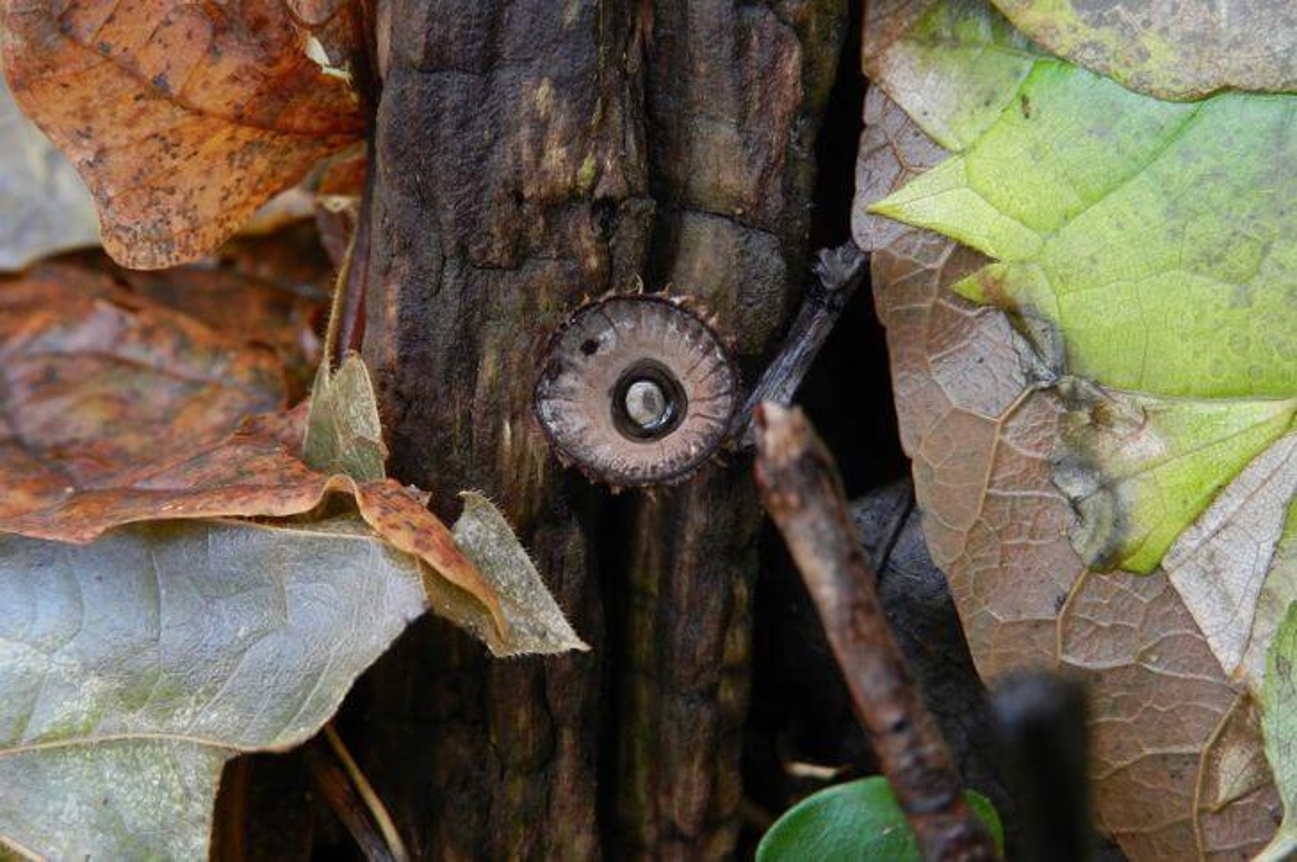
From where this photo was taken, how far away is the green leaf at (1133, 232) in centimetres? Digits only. 7.9
